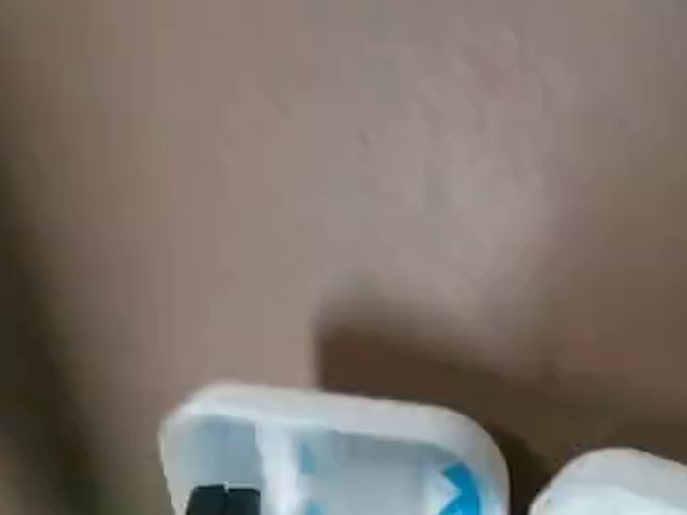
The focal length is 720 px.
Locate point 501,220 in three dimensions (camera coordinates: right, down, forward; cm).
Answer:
(2.9, -0.7, 13.6)

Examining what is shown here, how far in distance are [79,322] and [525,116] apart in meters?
0.184

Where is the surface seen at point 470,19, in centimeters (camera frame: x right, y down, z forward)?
(2.1, -4.0, 12.5)

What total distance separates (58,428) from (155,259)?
0.445 ft

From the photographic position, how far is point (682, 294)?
0.399ft

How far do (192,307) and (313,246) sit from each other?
56 mm

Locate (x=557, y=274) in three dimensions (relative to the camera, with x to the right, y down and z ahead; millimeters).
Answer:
(38, 3, 133)

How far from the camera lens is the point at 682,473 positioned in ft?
0.402

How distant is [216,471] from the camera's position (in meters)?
0.160

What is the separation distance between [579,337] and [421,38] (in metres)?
0.061

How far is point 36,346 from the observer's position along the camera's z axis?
282mm

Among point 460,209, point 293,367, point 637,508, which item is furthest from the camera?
point 293,367

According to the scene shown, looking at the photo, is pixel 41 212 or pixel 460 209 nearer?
pixel 460 209

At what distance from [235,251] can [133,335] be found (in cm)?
6.8

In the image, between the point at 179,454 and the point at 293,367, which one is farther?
the point at 293,367

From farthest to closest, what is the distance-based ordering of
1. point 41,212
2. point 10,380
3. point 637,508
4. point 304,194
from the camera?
point 10,380 > point 41,212 > point 304,194 > point 637,508

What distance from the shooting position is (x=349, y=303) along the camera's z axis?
0.167 m

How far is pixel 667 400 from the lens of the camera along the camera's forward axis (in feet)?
0.425

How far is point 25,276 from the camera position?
0.266 meters

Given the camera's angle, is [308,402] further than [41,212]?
No

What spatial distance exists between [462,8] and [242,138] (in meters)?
0.063

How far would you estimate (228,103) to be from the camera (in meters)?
0.167

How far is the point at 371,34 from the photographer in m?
0.137
